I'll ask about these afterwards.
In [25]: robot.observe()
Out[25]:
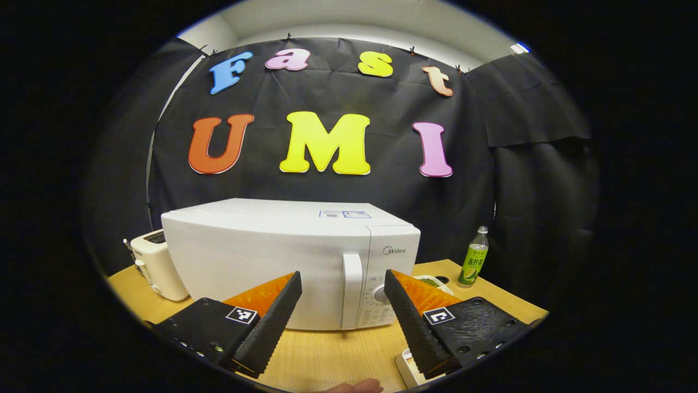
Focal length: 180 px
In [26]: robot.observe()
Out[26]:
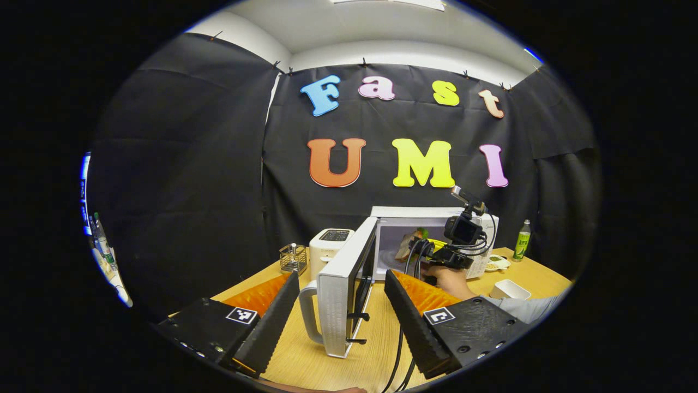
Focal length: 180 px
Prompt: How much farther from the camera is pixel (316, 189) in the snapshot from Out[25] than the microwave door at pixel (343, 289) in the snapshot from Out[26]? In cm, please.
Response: 50.9

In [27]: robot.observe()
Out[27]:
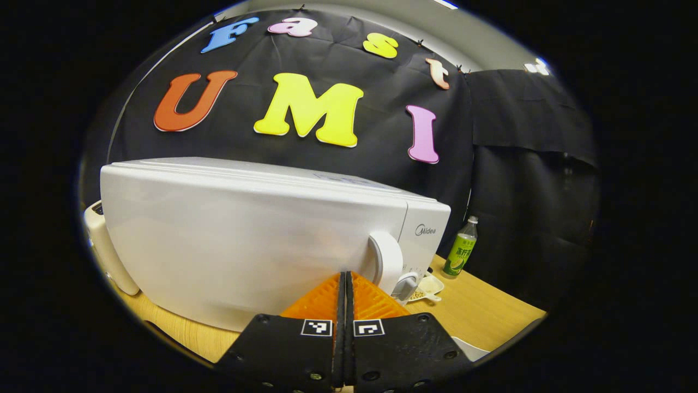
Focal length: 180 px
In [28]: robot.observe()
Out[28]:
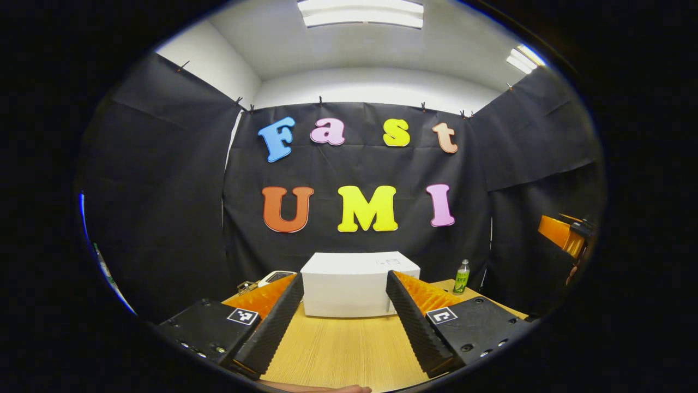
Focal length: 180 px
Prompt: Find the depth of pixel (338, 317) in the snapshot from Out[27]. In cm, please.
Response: 7.6

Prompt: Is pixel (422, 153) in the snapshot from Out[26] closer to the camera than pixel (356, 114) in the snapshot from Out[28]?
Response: yes

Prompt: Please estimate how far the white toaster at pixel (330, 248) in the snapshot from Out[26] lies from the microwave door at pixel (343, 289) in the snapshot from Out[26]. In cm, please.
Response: 30.1

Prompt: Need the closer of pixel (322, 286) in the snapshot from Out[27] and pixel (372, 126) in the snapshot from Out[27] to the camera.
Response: pixel (322, 286) in the snapshot from Out[27]

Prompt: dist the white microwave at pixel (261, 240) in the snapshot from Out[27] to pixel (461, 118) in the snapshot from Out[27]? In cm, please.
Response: 114.4

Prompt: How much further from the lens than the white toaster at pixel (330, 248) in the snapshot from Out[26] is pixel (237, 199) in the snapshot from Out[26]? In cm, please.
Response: 33.2

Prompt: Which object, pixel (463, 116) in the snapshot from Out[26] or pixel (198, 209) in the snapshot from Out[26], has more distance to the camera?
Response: pixel (463, 116) in the snapshot from Out[26]

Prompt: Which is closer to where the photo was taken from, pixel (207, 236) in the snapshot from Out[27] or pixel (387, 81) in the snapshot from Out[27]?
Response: pixel (207, 236) in the snapshot from Out[27]

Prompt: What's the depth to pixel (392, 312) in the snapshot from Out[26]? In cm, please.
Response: 33.2

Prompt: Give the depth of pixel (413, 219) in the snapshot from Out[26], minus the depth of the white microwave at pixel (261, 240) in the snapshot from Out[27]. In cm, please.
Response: 33.8

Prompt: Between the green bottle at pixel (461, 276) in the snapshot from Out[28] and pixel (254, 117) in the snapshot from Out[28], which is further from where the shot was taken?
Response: pixel (254, 117) in the snapshot from Out[28]

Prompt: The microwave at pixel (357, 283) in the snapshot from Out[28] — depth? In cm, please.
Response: 48.8

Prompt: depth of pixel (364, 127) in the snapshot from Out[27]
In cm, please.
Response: 60.4

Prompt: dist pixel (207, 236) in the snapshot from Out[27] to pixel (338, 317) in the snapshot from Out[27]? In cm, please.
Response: 10.8

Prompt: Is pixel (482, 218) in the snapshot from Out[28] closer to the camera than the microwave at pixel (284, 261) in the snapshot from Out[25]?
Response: no

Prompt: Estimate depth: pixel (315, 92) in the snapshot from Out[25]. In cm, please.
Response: 62.4

